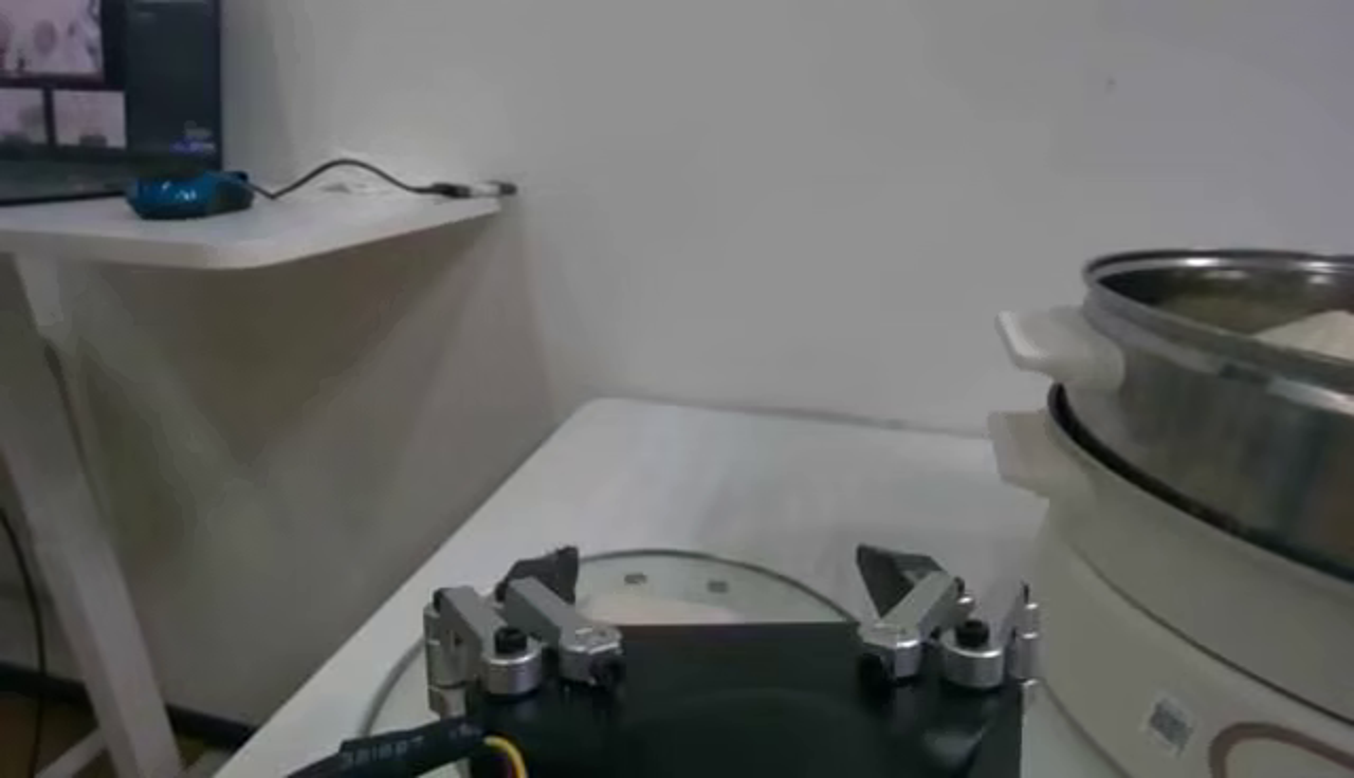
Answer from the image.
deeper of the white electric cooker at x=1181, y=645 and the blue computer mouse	blue computer mouse
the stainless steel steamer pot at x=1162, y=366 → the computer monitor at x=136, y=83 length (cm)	97.6
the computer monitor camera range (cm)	74.9
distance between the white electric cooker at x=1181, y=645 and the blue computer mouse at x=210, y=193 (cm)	65.3
